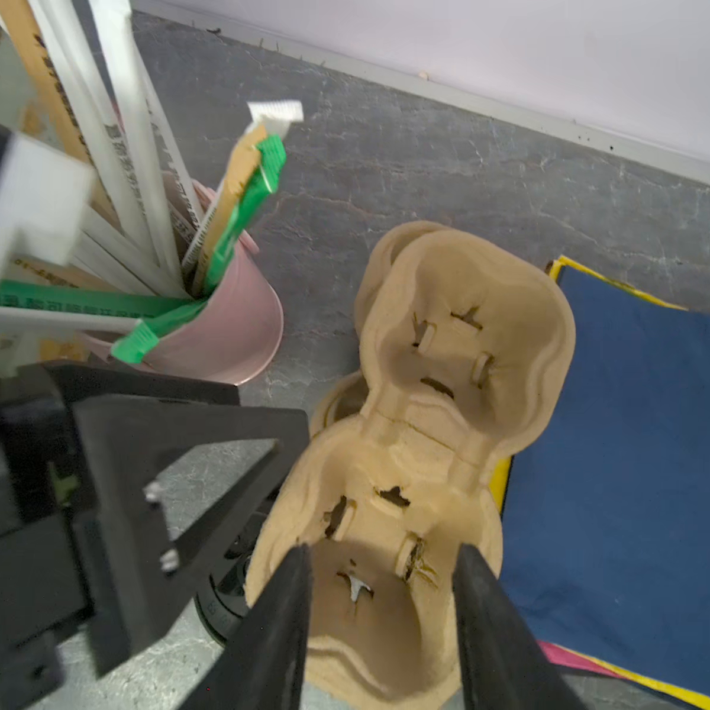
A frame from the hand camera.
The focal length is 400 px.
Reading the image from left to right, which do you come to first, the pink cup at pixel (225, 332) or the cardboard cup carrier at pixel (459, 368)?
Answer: the pink cup
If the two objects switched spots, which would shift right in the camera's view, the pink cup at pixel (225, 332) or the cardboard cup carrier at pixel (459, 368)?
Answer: the pink cup
